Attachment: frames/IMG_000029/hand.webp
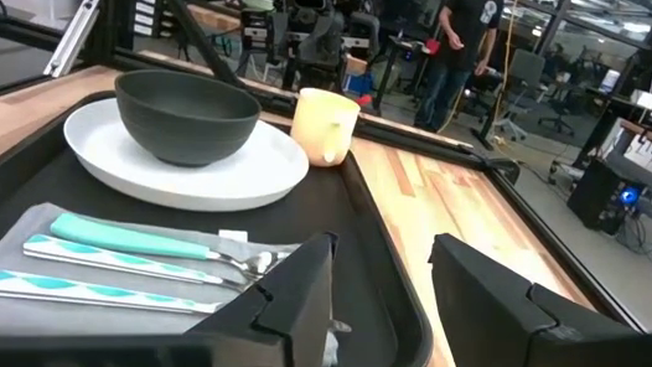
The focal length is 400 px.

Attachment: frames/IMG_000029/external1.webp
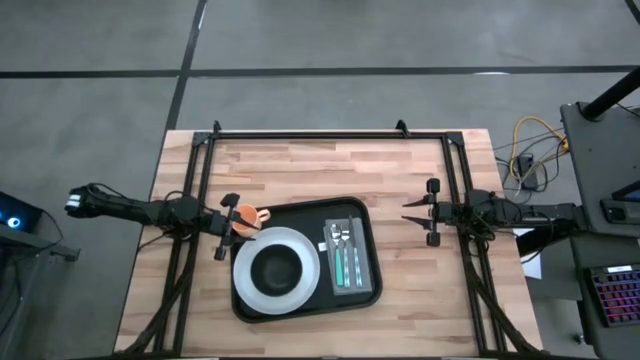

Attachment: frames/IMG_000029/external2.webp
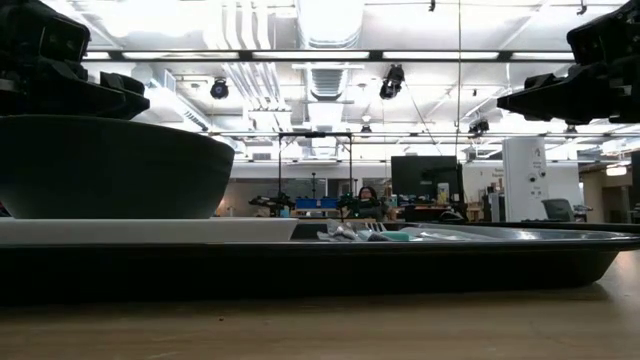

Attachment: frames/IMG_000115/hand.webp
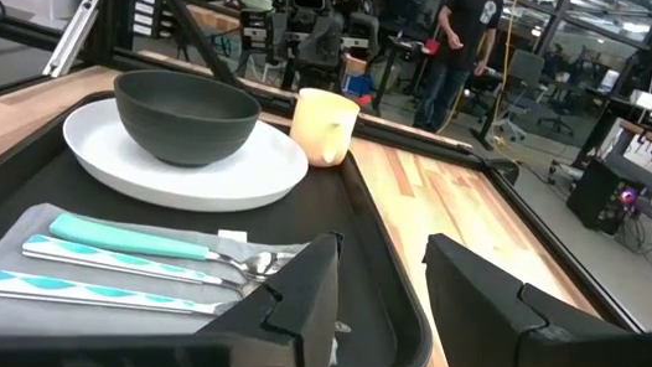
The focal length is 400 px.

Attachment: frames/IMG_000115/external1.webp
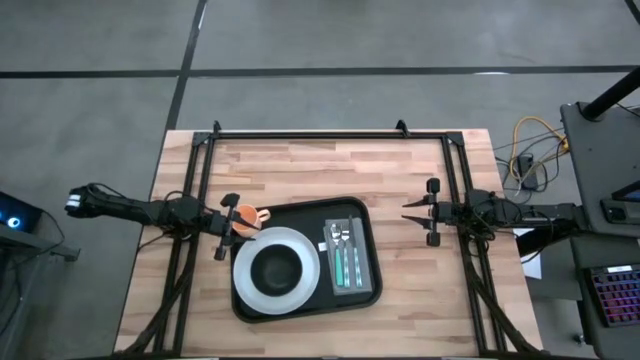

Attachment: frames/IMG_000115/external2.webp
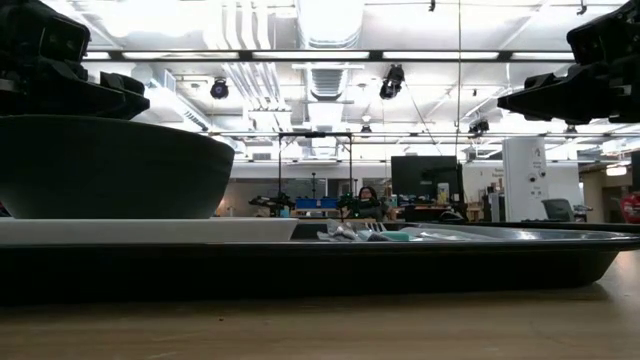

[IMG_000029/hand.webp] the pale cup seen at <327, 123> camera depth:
0.5 m
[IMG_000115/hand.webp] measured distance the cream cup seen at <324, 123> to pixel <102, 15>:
0.4 m
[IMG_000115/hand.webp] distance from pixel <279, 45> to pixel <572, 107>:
4.6 m
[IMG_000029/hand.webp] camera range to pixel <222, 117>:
0.5 m
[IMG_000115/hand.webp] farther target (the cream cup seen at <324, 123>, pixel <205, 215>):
the cream cup seen at <324, 123>
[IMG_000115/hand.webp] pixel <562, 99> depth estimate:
4.2 m
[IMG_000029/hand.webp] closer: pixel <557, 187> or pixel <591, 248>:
pixel <591, 248>
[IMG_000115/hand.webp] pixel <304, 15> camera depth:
0.5 m
